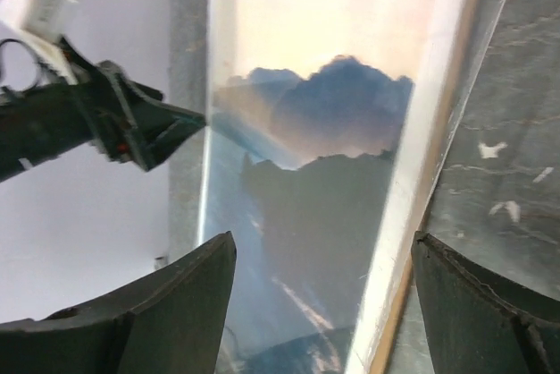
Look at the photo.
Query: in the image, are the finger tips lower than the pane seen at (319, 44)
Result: Yes.
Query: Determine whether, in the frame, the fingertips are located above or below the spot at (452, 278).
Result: In the frame, the fingertips are above the spot at (452, 278).
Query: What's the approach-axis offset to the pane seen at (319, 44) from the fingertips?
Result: Measured along the approach axis, the fingertips are short of the pane seen at (319, 44) by 139 millimetres.
